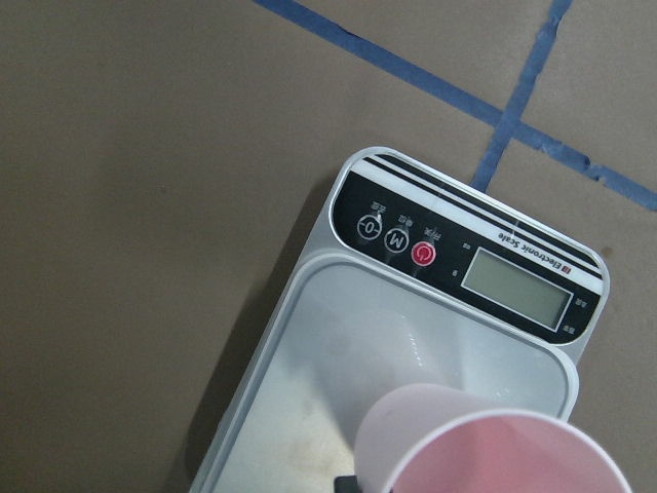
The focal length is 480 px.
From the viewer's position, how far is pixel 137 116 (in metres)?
0.236

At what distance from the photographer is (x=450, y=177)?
25.0cm

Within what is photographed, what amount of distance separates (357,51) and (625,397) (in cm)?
23.7

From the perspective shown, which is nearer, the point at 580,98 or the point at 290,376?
the point at 290,376

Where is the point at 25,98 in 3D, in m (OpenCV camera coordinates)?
(-0.148, -0.074, 0.232)

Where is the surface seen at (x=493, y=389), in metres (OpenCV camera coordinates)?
(0.076, 0.065, 0.220)

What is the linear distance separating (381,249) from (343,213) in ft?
0.082

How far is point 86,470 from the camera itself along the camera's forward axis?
240 mm

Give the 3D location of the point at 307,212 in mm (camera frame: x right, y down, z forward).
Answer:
(-11, -19, 245)

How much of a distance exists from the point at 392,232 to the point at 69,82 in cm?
17.4

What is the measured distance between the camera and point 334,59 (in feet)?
0.797

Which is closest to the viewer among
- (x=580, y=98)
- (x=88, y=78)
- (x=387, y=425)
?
(x=387, y=425)

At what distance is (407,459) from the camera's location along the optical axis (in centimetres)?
15.6

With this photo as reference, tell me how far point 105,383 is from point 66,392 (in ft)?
0.064

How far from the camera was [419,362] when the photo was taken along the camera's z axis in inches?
8.55

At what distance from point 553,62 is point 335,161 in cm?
12.8

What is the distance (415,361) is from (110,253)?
0.157 meters

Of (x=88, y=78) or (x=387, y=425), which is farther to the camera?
(x=88, y=78)

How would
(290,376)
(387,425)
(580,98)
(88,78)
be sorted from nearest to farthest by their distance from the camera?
(387,425) → (290,376) → (88,78) → (580,98)

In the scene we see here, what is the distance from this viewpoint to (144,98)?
9.30 inches

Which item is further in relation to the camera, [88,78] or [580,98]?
[580,98]

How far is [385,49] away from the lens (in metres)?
0.245

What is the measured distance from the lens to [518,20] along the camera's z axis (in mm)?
250
